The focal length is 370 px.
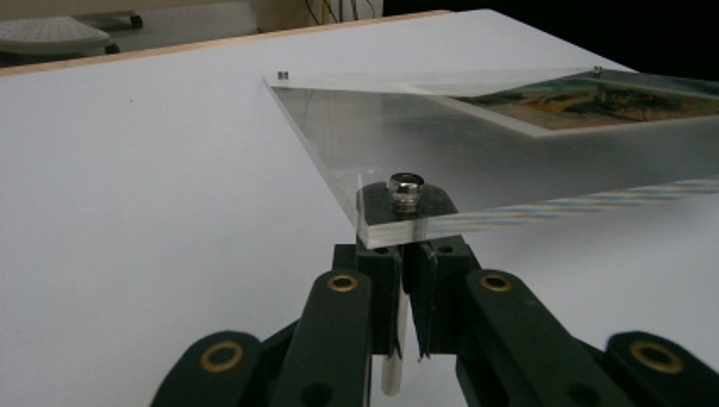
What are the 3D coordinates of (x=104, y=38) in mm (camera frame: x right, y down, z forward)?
(-967, -627, 1381)

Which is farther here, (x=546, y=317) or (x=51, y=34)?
(x=51, y=34)

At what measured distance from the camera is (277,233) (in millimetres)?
178

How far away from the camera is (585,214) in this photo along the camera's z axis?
8.37 inches

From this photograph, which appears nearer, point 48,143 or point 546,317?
point 546,317

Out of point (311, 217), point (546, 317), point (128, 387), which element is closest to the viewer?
point (546, 317)

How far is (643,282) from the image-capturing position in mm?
181

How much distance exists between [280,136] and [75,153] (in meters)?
0.11

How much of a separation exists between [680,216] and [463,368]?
9.10 inches

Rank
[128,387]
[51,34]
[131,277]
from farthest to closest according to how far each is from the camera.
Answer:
[51,34] → [131,277] → [128,387]

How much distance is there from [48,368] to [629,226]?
278 mm

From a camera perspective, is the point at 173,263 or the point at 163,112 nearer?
the point at 173,263

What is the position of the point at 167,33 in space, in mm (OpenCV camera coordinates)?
(-867, -769, 1644)

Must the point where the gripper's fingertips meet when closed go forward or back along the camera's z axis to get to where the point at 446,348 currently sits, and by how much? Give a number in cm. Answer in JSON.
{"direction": "back", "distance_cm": 3.4}

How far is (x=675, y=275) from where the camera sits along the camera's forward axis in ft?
0.61

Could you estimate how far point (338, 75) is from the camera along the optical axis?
30.3cm

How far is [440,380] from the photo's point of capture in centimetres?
13.6

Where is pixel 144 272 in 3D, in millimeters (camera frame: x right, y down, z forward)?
(-90, 29, 154)

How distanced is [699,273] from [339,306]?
0.22m

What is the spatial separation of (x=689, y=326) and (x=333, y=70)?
279mm

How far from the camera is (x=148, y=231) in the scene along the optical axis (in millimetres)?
169

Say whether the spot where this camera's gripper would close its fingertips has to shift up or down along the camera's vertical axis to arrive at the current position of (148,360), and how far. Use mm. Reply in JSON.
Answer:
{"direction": "down", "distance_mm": 48}

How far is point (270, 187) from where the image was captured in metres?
0.20

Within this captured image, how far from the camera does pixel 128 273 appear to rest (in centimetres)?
15.3

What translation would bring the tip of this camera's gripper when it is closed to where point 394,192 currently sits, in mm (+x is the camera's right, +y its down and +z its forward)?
(-1, -10, -22)

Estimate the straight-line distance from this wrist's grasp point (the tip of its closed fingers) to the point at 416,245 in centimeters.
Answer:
2.6

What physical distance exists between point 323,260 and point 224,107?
14.3 cm
